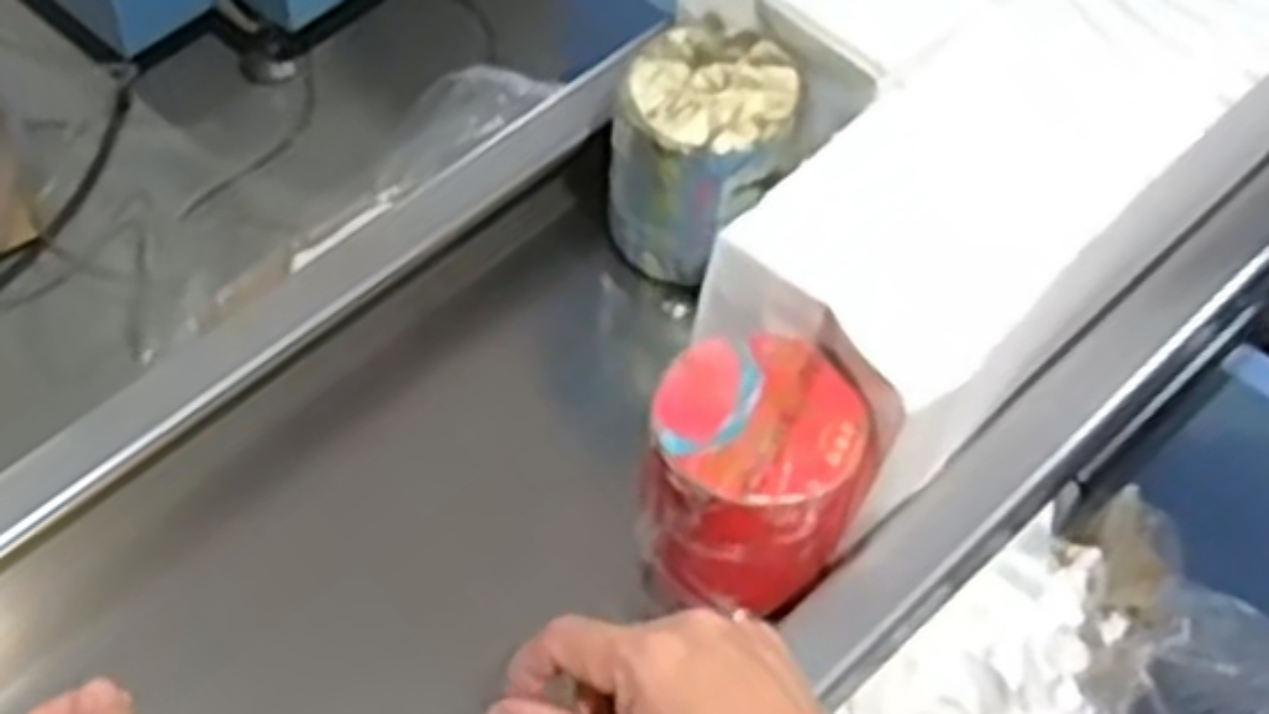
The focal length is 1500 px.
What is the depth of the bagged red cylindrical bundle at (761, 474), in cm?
62.5
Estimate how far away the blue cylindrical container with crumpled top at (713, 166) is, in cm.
72.9
